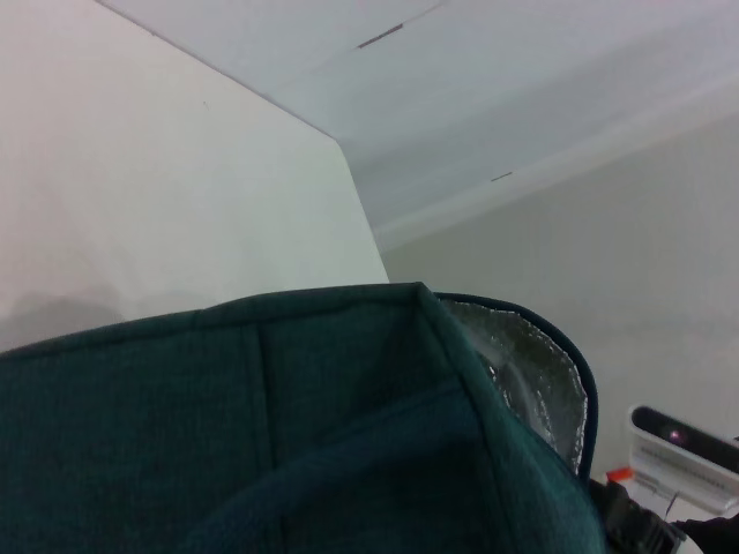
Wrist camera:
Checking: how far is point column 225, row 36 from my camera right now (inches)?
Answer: Depth: 21.4 inches.
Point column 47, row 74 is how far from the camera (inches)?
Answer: It's roughly 15.1 inches from the lens.
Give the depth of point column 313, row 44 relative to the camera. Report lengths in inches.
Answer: Approximately 23.6 inches.
